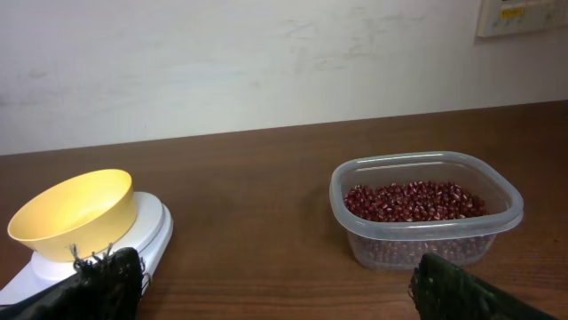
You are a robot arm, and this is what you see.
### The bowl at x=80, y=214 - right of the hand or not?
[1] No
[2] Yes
1

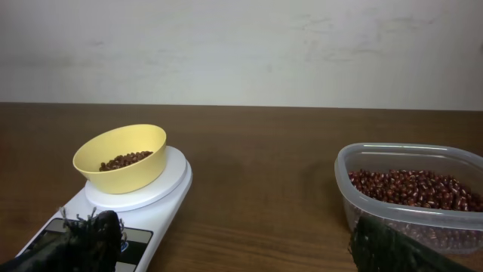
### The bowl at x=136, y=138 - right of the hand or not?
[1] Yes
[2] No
2

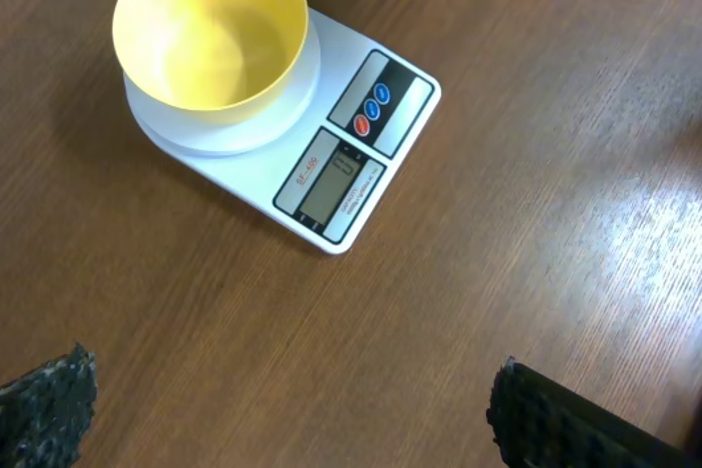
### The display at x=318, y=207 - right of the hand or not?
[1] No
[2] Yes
2

